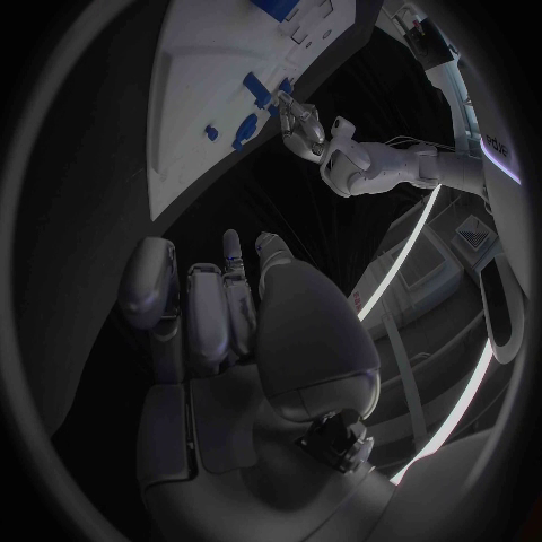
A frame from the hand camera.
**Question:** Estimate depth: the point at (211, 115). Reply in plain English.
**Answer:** From where the picture was taken, the point at (211, 115) is about 5.5 inches away.

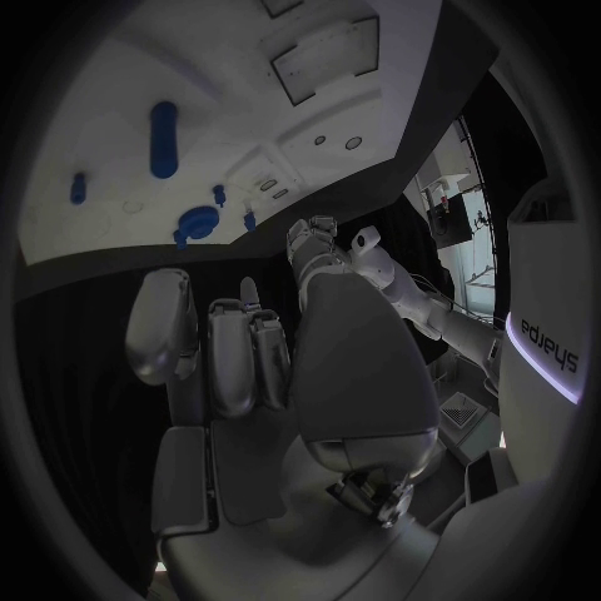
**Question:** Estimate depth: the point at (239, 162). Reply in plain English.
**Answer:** From where the picture was taken, the point at (239, 162) is about 5.8 inches away.

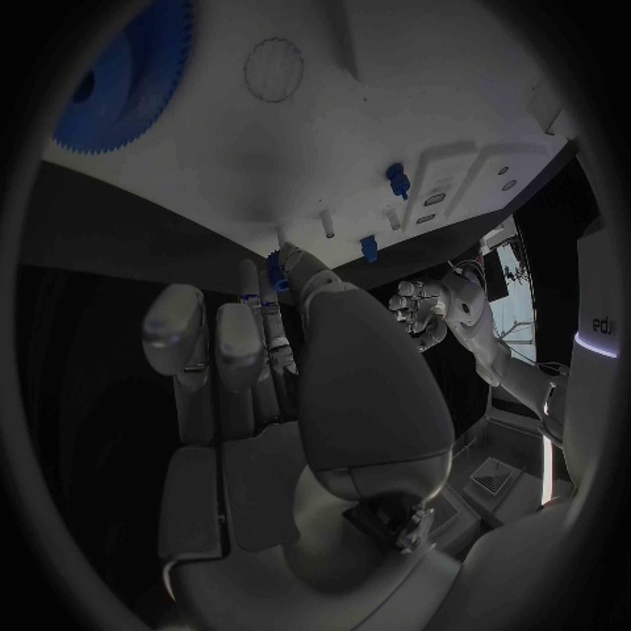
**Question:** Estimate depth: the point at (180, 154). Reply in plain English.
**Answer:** From where the picture was taken, the point at (180, 154) is about 2.5 inches away.

